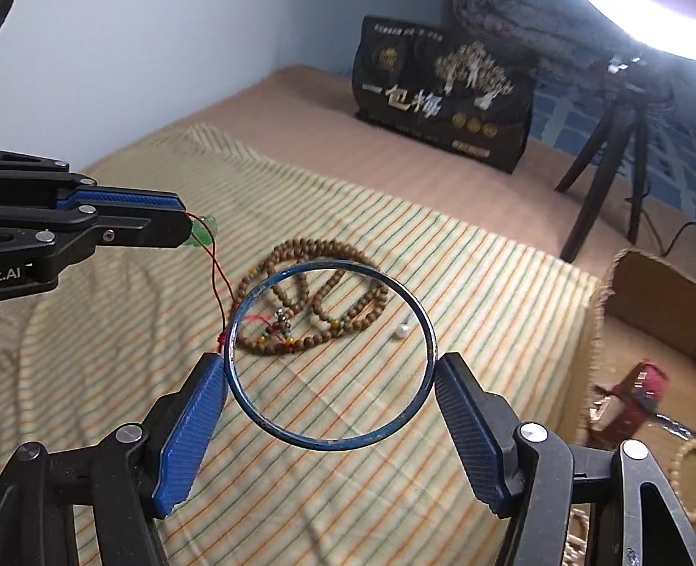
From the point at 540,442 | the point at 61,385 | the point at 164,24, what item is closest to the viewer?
the point at 540,442

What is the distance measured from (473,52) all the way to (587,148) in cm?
16.5

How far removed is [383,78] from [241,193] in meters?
0.24

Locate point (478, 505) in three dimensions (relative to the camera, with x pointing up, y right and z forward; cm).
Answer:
(-12.2, 7.2, 17.0)

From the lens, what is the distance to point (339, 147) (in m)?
0.43

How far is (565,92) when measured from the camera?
28.94 inches

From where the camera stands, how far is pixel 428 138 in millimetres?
439

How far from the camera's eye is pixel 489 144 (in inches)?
15.58

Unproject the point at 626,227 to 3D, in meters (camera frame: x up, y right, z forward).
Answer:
(0.058, 0.327, 0.348)

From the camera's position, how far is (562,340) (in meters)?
0.24

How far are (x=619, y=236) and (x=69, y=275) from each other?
0.57 m

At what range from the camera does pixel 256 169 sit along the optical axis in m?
0.39

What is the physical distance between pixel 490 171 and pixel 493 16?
2.556 feet

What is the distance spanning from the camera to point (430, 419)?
20.8cm

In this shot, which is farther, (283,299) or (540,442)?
(283,299)

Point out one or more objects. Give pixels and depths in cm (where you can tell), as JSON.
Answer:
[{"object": "open cardboard box", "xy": [662, 294]}, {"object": "small pearl", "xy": [403, 331], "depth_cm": 24.5}, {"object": "pendant", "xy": [203, 230]}, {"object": "thin blue bangle", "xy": [333, 445]}, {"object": "wooden bead necklace", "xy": [321, 338]}]

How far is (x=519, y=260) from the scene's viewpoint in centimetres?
30.0

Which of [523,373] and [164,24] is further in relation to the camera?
[164,24]
